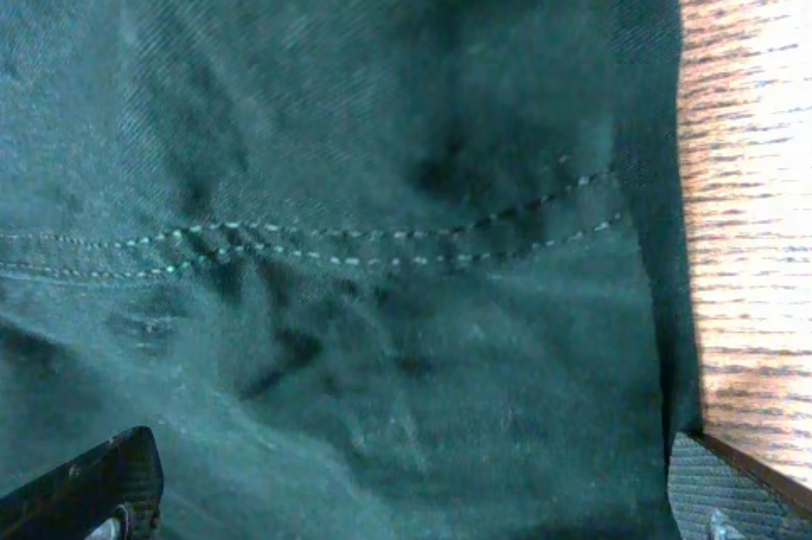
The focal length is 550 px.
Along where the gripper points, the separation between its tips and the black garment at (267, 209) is 3.3 centimeters.
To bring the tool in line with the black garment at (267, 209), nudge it left.
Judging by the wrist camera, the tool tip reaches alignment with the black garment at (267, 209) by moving up.
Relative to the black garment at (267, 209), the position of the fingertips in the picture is lower.
